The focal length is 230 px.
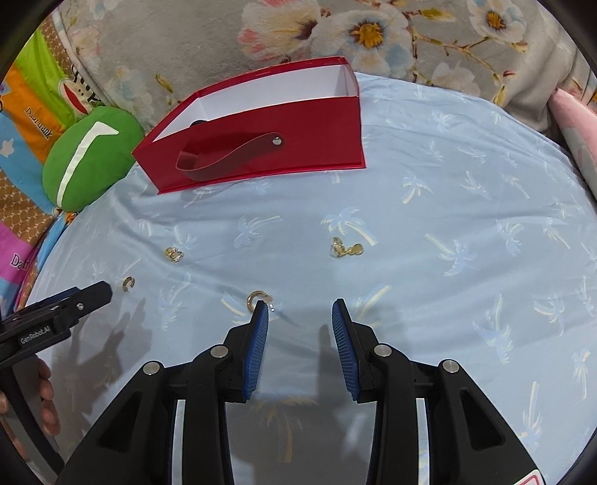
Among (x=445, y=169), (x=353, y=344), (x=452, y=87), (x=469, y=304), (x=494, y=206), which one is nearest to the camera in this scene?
(x=353, y=344)

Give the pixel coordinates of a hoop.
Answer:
[258, 299]

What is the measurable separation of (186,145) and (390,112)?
1.070ft

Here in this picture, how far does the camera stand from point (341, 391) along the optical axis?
0.118 m

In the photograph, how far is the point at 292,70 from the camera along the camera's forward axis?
13.50 inches

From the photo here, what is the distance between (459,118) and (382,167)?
0.230 meters

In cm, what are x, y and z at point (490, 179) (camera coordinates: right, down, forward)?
(24.6, -9.2, 21.2)

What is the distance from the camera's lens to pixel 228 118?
21.7 cm

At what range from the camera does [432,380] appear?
6.5 centimetres

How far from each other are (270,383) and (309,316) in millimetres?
53

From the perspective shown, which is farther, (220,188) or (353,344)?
(220,188)

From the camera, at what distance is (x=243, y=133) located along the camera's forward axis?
23.3 cm

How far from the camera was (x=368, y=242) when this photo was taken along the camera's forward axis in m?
0.186

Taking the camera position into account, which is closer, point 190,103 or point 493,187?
point 493,187

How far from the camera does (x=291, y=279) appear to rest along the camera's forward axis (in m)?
0.177

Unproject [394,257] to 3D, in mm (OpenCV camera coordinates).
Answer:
(74, 5, 172)

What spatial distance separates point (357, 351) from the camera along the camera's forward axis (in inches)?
3.12

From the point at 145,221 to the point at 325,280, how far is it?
0.268 metres
